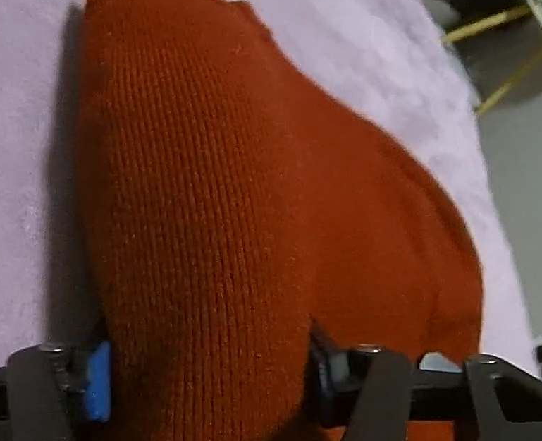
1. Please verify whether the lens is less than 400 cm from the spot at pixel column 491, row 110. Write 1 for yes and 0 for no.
1
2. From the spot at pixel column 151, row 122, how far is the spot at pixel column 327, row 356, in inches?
around 3.0 in
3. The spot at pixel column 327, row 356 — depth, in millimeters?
around 113 mm
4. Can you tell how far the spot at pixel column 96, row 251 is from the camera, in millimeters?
around 128 mm
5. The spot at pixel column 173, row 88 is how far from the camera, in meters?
around 0.145 m
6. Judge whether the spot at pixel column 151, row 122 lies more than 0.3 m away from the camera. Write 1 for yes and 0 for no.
0
